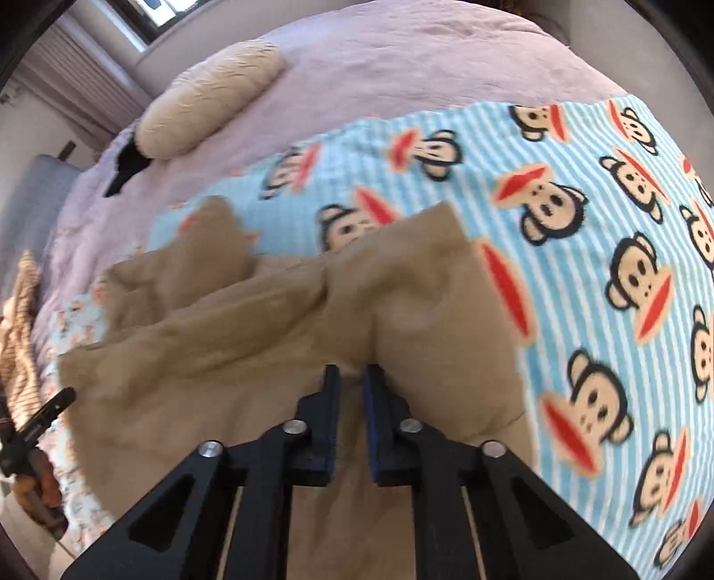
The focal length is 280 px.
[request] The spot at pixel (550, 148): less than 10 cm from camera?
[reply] No
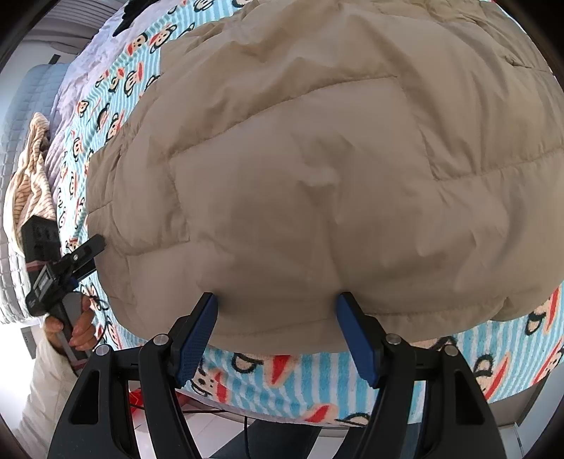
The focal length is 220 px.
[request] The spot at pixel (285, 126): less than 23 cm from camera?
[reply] Yes
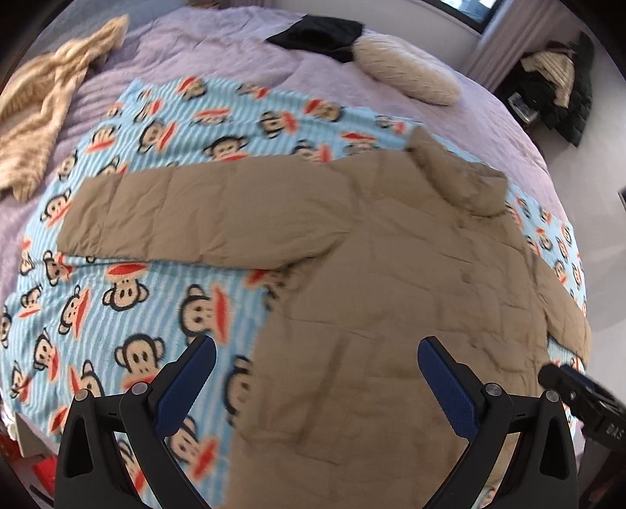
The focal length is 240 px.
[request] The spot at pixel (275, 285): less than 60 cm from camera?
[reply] Yes
